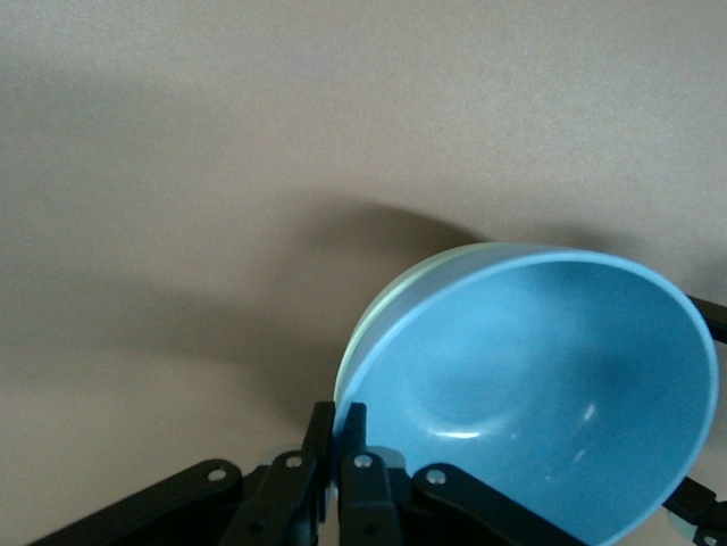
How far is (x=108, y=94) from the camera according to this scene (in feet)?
0.580

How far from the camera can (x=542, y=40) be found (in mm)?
185

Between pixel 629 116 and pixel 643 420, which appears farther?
pixel 629 116

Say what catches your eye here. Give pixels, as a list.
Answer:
- green bowl [383,302]

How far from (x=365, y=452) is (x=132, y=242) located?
0.473 ft

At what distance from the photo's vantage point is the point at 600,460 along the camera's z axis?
0.174 meters

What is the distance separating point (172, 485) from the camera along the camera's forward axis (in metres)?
0.106

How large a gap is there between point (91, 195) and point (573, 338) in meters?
0.213

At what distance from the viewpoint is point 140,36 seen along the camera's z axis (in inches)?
6.74

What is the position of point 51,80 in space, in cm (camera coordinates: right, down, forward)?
(-12.5, -7.8, 17.3)

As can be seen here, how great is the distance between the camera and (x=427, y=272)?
14.9 centimetres

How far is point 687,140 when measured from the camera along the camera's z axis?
20.6 cm

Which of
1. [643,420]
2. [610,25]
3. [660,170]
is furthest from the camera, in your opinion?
[660,170]

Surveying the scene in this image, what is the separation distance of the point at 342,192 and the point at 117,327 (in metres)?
0.126

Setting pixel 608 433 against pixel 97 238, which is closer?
pixel 608 433

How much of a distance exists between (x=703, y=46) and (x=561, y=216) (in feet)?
0.302

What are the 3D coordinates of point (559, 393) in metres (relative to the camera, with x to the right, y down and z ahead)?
(0.083, 0.050, 0.189)

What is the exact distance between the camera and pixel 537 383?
192 millimetres
